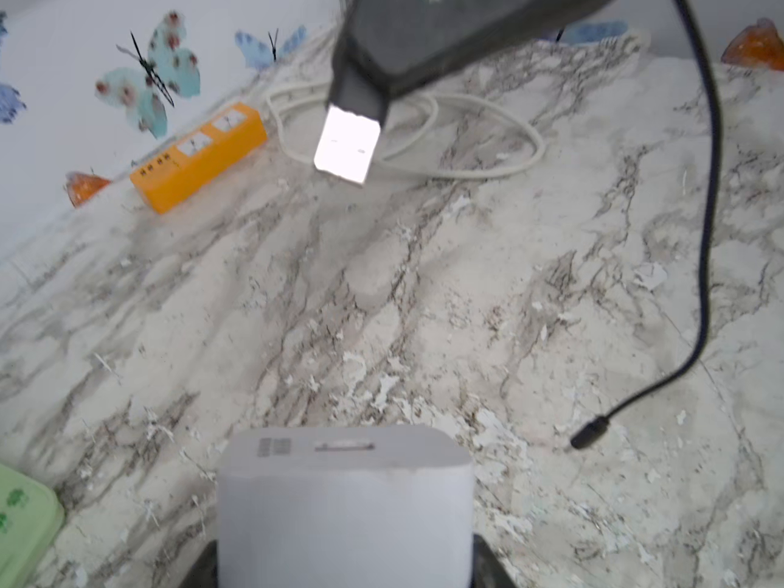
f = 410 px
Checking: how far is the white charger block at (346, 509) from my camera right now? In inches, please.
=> It's 3 inches away.
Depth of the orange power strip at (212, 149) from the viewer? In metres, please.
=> Roughly 0.46 metres from the viewpoint.
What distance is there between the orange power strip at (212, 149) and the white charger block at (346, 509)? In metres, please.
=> approx 0.46 metres
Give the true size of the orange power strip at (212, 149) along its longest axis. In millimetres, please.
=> Around 158 millimetres, longest side.
